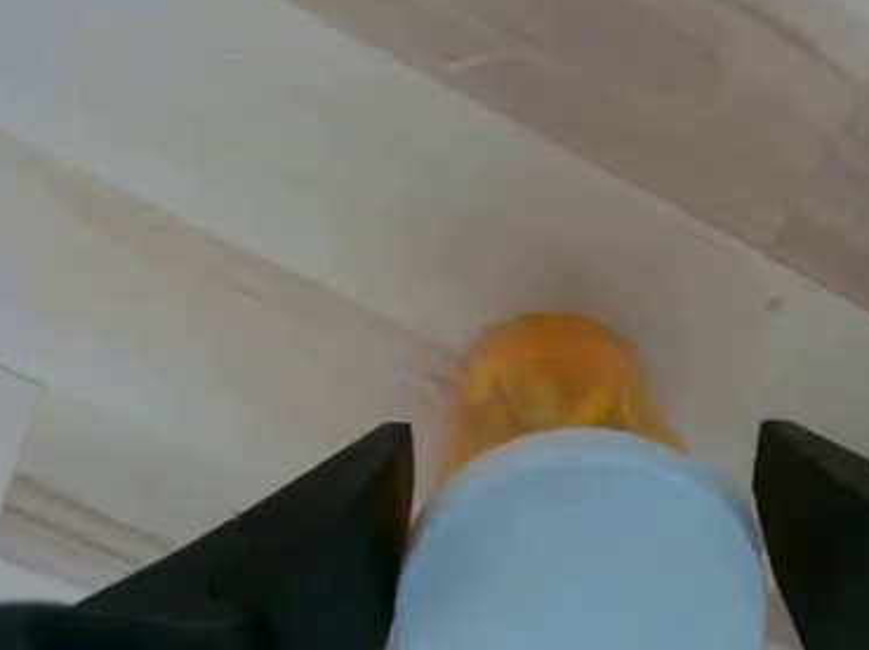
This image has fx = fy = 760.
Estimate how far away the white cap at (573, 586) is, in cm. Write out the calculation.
Real size ≈ 4.2 cm
Opposite edges: (401, 586), (764, 586)
Size in pixels = 764 - 401 = 363 px
Depth = focal length · real size / size in pixels = 760 · 4.2 / 363 = 8.8 cm
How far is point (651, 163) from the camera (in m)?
0.137
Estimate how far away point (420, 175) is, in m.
0.137
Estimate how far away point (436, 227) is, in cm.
14.0
